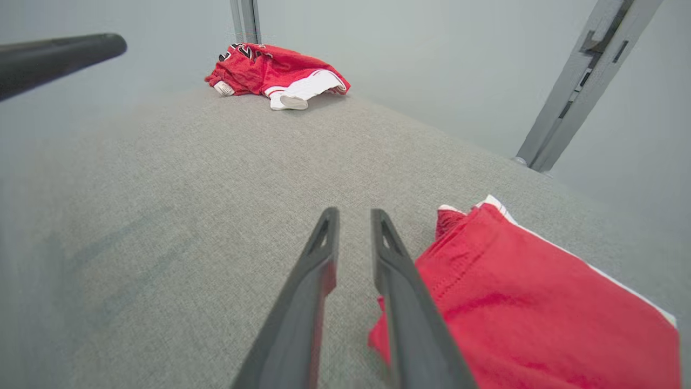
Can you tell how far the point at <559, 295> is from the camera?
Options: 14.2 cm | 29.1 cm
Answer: 14.2 cm
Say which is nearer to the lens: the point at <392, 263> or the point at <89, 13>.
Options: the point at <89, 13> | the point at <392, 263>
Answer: the point at <392, 263>
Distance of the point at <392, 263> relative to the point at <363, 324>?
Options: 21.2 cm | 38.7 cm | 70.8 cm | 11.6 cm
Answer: 11.6 cm
